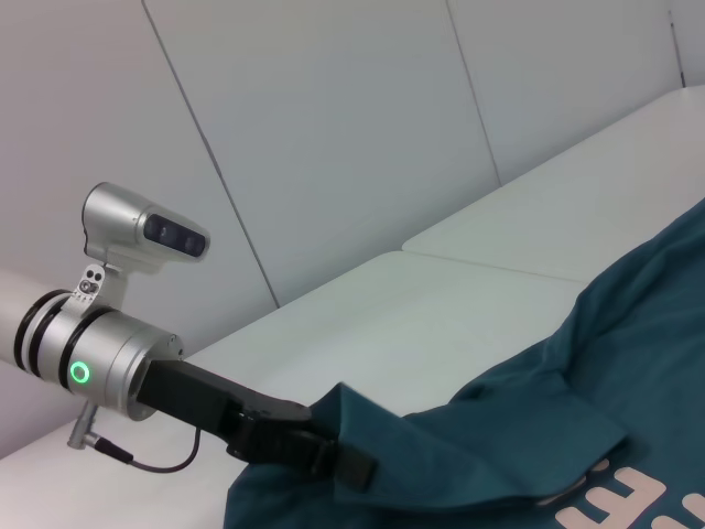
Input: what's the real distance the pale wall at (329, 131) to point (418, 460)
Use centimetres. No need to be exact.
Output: around 57 cm
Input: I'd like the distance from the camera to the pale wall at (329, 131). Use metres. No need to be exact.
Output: around 0.89 m
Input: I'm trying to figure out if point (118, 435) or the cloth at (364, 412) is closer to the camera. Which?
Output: the cloth at (364, 412)
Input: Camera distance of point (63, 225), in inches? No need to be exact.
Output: around 30 in
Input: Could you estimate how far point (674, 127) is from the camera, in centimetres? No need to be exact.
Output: around 93 cm
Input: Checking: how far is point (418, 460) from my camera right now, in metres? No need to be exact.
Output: around 0.41 m
